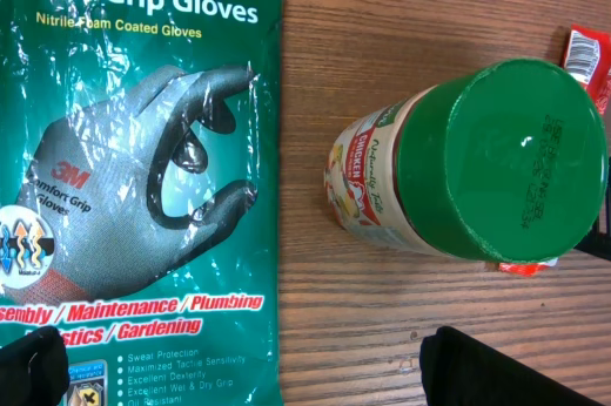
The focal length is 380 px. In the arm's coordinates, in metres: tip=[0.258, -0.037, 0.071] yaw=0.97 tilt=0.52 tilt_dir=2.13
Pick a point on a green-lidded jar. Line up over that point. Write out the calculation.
Green-lidded jar: at (467, 169)
Where the gripper would land: (210, 292)
Gap right in the picture ~ 0.069 m
Gap up in the picture ~ 0.047 m
Picture right, in the arm's axes = (cos(yaw), sin(yaw)) = (cos(0.97), sin(0.97)) = (0.565, 0.825)
Picture up, in the arm's axes = (-sin(yaw), cos(yaw)) = (-0.825, 0.565)
Move = gap right * picture right + gap up * picture up = 0.069 * (0.565, 0.825) + 0.047 * (-0.825, 0.565) = (0.000, 0.083) m
Target = tip + move = (0.258, -0.037) + (0.000, 0.083) = (0.258, 0.046) m
Length of the move = sqrt(0.000**2 + 0.083**2) = 0.083 m
Lined up already (within 0.02 m)? 0.083 >= 0.02, so no
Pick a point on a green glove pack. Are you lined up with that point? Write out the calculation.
Green glove pack: at (116, 92)
Where the gripper would land: (210, 292)
Gap right in the picture ~ -0.040 m
Gap up in the picture ~ 0.083 m
Picture right, in the arm's axes = (cos(yaw), sin(yaw)) = (cos(0.97), sin(0.97)) = (0.565, 0.825)
Picture up, in the arm's axes = (-sin(yaw), cos(yaw)) = (-0.825, 0.565)
Move = gap right * picture right + gap up * picture up = -0.040 * (0.565, 0.825) + 0.083 * (-0.825, 0.565) = (-0.091, 0.014) m
Target = tip + move = (0.258, -0.037) + (-0.091, 0.014) = (0.167, -0.023) m
Length of the move = sqrt((-0.091)**2 + 0.014**2) = 0.092 m
Lined up (within 0.02 m)? 0.092 >= 0.02, so no
